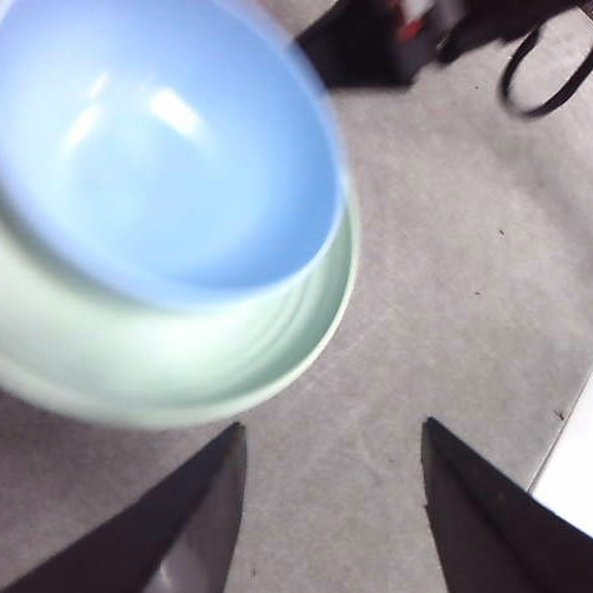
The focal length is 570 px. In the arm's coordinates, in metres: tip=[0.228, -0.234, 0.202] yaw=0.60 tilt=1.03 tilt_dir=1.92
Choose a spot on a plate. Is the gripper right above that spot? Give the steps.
Plate: at (177, 374)
Spot straight below the gripper: (187, 581)
Gap right in the picture ≈ -0.027 m
Gap up in the picture ≈ 0.062 m
Picture right, in the arm's axes = (cos(yaw), sin(yaw)) = (cos(0.60), sin(0.60)) = (0.825, 0.565)
Picture up, in the arm's axes = (-sin(yaw), cos(yaw)) = (-0.565, 0.825)
Move = gap right × picture right + gap up × picture up = -0.027 × (0.825, 0.565) + 0.062 × (-0.565, 0.825) = (-0.057, 0.036) m
New position = tip + move = (0.228, -0.234) + (-0.057, 0.036) = (0.171, -0.198) m
Distance to move = √((-0.057)² + 0.036²) = 0.067 m
Lined up (within 0.02 m)? 0.067 ≥ 0.02, so no
